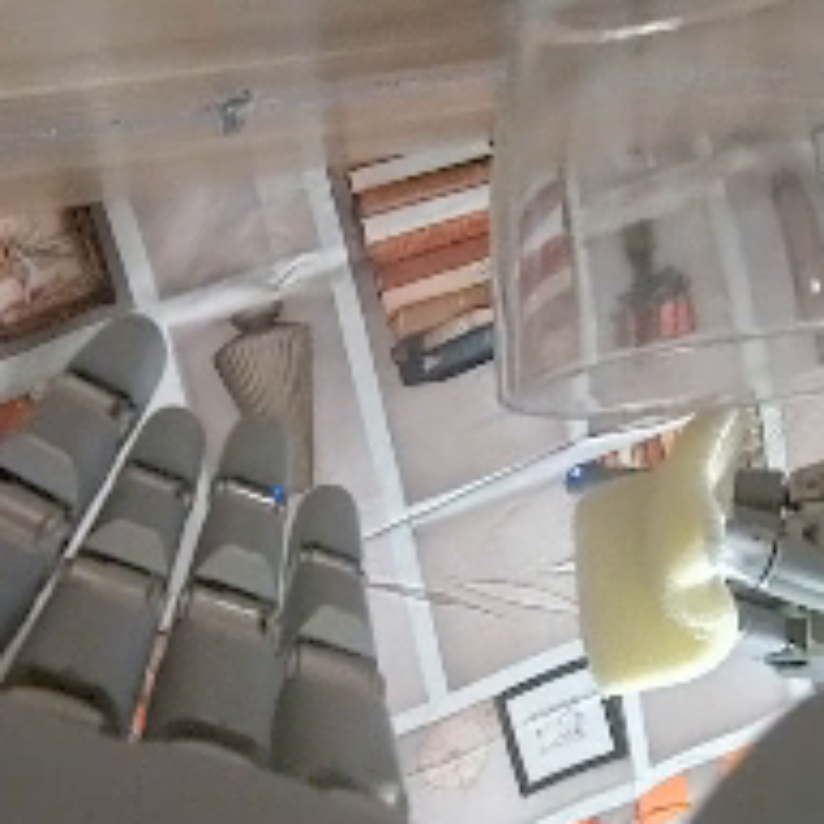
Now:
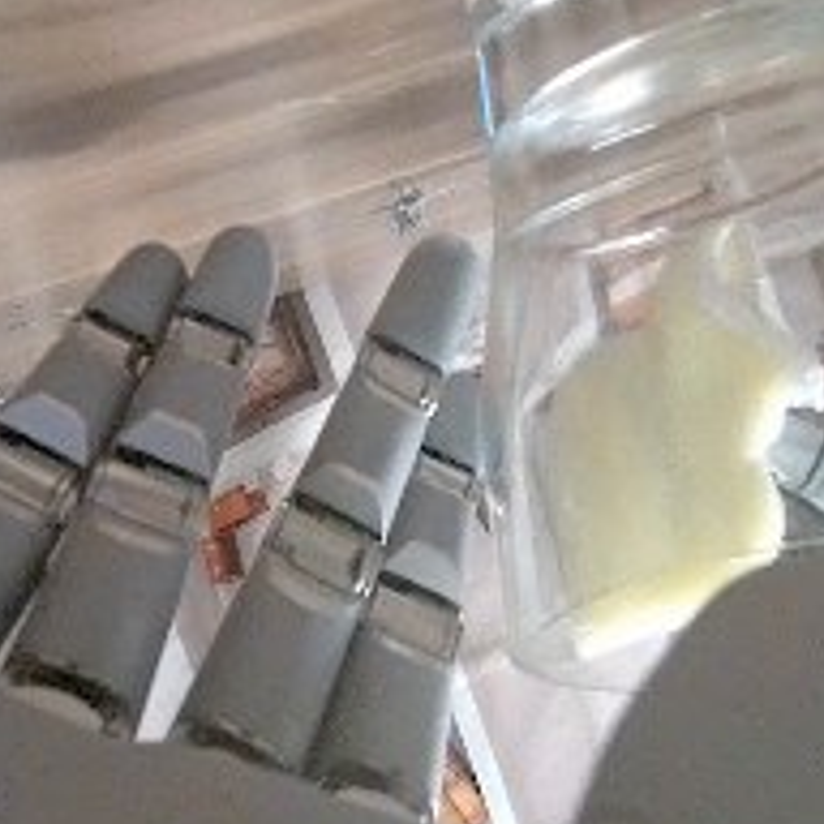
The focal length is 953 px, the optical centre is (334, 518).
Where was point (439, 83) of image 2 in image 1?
out of view
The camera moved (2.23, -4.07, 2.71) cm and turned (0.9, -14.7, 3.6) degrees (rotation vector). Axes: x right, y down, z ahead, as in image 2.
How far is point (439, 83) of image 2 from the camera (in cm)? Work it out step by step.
Same point in image 1: out of view, so can't triangulate
Estimated depth: about 21.7 cm
